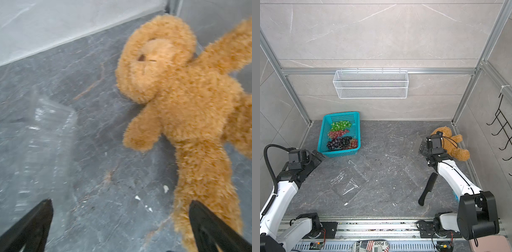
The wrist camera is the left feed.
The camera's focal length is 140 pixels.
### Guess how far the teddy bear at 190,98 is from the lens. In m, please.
0.190 m

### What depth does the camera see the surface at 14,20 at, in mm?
296 mm

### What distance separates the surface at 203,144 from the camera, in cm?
18.2 cm

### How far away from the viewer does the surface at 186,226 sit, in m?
0.157 m

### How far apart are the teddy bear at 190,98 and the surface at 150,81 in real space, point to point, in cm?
5.8 cm

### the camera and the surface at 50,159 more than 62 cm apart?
no

